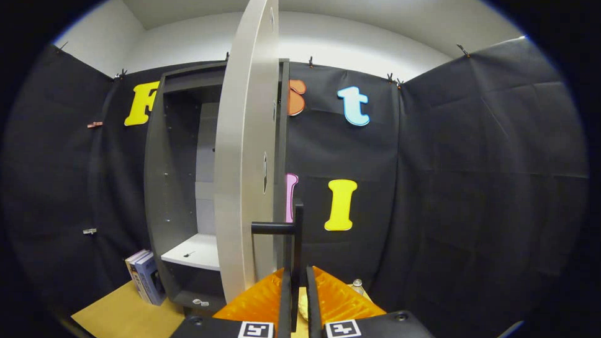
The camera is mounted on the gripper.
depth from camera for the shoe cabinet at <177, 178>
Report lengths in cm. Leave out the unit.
57.4
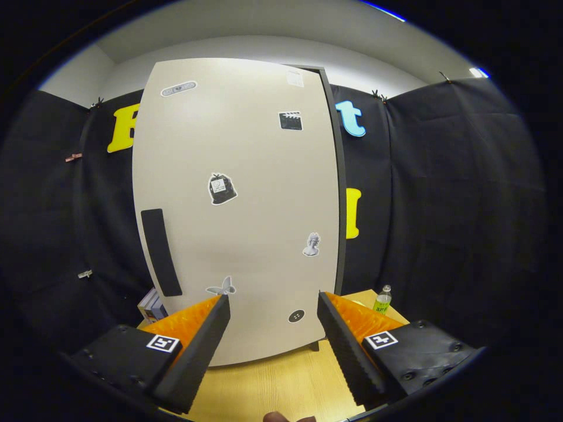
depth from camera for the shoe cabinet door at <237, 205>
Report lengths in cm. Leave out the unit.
25.9
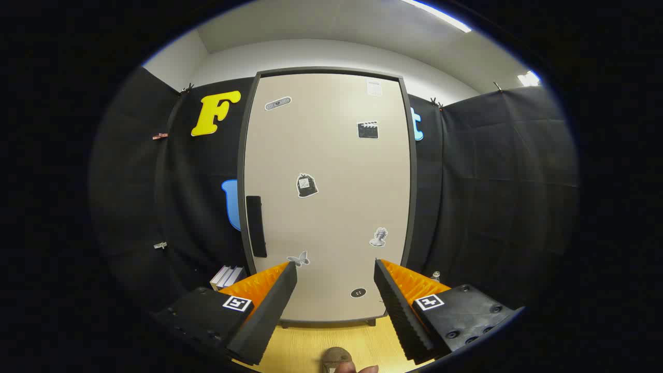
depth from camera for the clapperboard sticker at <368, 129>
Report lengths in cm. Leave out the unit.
36.9
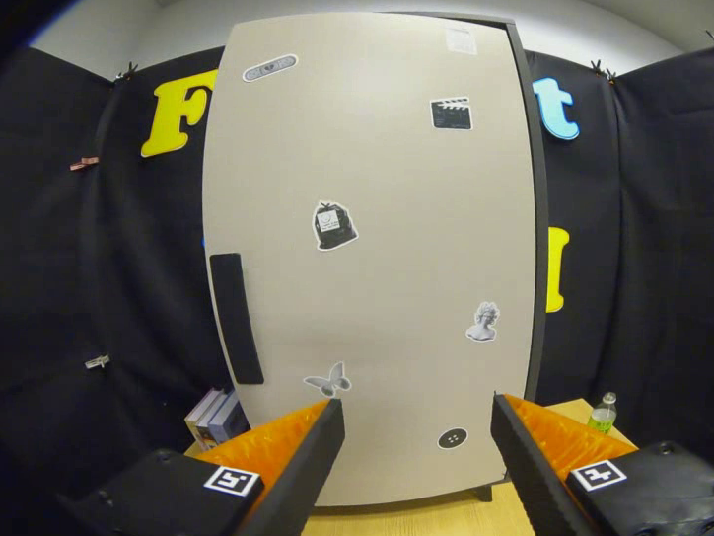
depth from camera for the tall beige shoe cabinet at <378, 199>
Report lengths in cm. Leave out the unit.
27.1
